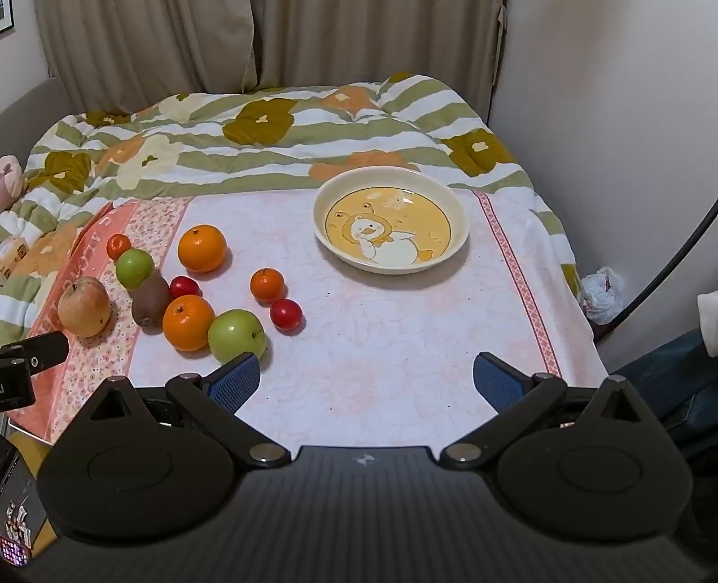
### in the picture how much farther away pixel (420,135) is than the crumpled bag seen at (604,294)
It's 19.0 centimeters farther away.

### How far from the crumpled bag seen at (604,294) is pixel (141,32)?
It comes to 195.0 centimeters.

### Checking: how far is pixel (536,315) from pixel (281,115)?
95.3 centimeters

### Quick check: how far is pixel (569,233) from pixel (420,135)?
I'd say 58.2 centimeters.

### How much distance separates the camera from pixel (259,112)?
Around 101.3 centimeters.

